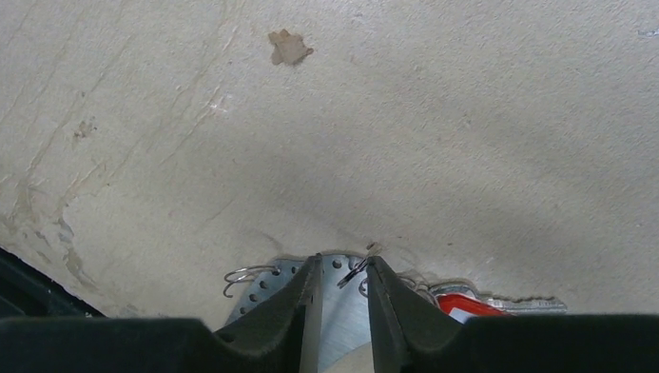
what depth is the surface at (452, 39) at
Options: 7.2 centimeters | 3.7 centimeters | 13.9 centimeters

13.9 centimeters

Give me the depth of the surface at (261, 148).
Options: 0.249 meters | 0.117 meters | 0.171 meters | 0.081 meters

0.171 meters

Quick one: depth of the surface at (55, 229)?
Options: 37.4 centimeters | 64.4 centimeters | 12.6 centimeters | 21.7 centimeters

21.7 centimeters

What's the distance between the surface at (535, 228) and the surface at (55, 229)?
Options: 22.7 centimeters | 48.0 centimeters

22.7 centimeters

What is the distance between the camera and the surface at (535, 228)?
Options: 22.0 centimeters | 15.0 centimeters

15.0 centimeters

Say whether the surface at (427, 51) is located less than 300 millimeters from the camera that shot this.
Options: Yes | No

Yes

